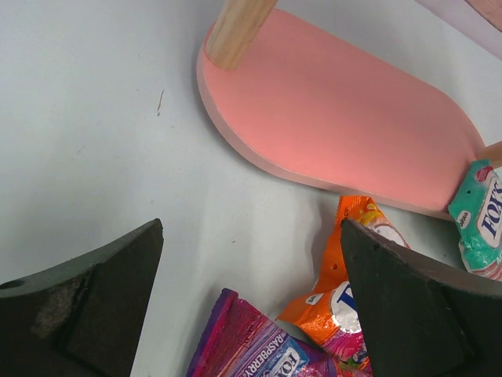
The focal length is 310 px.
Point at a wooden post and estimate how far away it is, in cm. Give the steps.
Pixel: (241, 19)
Edges: (219, 16), (253, 37)
Apparent span = sqrt((253 - 219)^2 + (37 - 16)^2) = 40 px
Actual span ≈ 2.8 cm
Depth = focal length * actual span / apparent span = 310 * 2.8 / 40 = 21.7 cm
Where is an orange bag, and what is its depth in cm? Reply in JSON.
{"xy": [325, 313], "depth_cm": 20.8}
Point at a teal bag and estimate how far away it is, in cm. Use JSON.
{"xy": [474, 208], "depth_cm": 31.3}
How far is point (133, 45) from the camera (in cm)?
24.6
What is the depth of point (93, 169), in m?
0.202
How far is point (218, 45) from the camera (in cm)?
22.7
